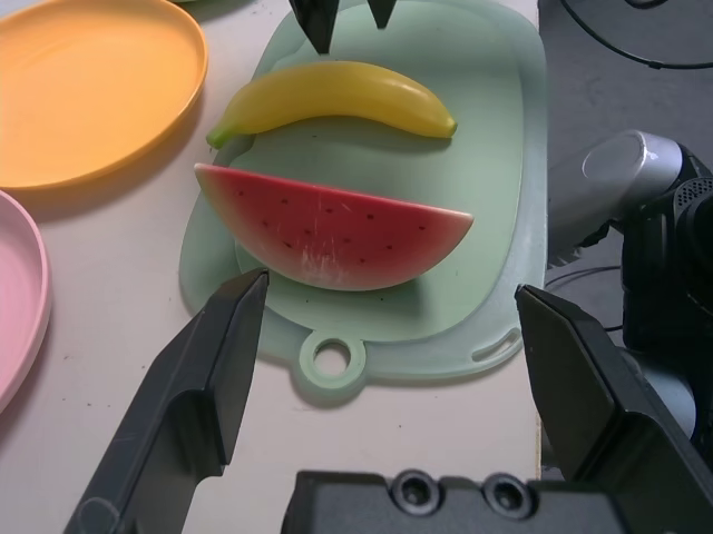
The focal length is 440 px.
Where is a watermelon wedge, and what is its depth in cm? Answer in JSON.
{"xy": [328, 238], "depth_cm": 20.4}
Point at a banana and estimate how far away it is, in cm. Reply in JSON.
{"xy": [323, 88], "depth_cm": 28.6}
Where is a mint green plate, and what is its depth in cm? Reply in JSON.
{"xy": [447, 323], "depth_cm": 22.3}
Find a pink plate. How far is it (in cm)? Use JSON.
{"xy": [23, 256], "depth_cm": 25.2}
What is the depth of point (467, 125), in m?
0.29
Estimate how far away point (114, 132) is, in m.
0.31
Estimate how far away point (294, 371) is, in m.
0.22
